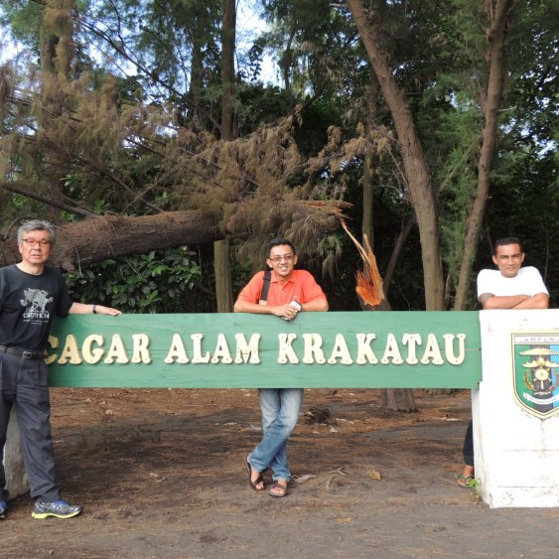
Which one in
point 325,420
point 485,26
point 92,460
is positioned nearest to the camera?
point 92,460

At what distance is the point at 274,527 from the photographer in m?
3.91

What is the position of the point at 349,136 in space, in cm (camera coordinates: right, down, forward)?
(130, -267, 1277)

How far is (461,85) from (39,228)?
774 centimetres

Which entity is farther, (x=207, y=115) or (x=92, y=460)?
(x=207, y=115)

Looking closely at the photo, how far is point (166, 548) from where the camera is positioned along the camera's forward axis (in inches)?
142

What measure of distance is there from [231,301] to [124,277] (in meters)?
1.90

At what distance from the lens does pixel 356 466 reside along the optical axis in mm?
5278

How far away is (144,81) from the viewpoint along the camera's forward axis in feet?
39.5

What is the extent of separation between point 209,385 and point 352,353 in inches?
38.6

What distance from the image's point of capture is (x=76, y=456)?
5.74 m

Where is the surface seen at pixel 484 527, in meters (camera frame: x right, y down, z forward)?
(1.15, 1.40, 3.87)

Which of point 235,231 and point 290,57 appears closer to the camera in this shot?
point 235,231

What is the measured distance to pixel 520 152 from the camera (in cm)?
1301

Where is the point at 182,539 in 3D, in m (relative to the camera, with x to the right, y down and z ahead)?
(-0.53, 1.42, 3.75)

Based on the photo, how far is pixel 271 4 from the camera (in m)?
12.4

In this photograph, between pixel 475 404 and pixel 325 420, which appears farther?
pixel 325 420

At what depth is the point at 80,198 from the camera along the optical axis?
10706 millimetres

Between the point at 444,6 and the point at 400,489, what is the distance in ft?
30.9

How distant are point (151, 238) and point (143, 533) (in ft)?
17.6

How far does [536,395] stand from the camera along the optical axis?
427 cm

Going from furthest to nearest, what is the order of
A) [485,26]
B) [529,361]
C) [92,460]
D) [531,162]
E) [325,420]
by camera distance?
[531,162], [485,26], [325,420], [92,460], [529,361]

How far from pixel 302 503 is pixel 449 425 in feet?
11.6
